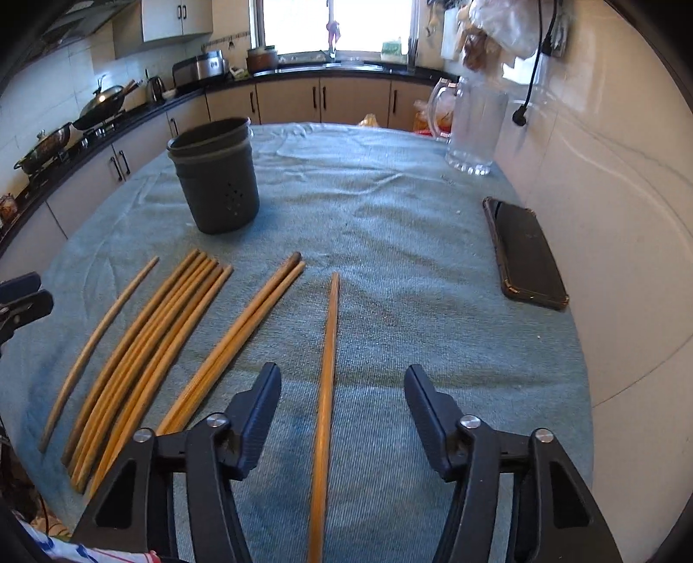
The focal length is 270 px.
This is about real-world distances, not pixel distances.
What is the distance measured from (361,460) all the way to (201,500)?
0.342 feet

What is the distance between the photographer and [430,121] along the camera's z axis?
13.69 inches

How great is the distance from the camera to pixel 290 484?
11.8 centimetres

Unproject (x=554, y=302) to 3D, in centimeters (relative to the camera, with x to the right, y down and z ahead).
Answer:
(19.8, 0.3, 18.9)

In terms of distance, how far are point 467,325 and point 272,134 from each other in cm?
47.1

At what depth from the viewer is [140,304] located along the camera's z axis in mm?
189

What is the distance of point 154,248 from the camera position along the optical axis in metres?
0.233

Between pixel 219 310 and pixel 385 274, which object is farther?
pixel 385 274

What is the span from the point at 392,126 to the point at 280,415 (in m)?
1.459

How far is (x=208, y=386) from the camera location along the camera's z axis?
14.7 cm

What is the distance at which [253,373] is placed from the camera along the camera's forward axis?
0.160 m

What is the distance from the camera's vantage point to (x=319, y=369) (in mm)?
163

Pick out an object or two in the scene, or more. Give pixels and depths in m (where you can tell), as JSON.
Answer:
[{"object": "clear glass jug", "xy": [472, 126]}, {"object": "holder", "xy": [217, 178], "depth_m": 0.195}, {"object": "black phone", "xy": [524, 256], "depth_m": 0.221}]

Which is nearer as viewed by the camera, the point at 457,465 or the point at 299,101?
the point at 457,465

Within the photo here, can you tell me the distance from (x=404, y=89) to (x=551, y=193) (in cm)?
106.0

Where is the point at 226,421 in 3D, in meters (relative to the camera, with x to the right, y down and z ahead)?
(-0.037, 0.039, 0.074)

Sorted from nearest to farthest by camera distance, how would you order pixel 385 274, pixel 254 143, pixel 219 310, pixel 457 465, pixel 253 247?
pixel 457 465 → pixel 219 310 → pixel 385 274 → pixel 253 247 → pixel 254 143

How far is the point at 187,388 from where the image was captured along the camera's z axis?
0.143 meters
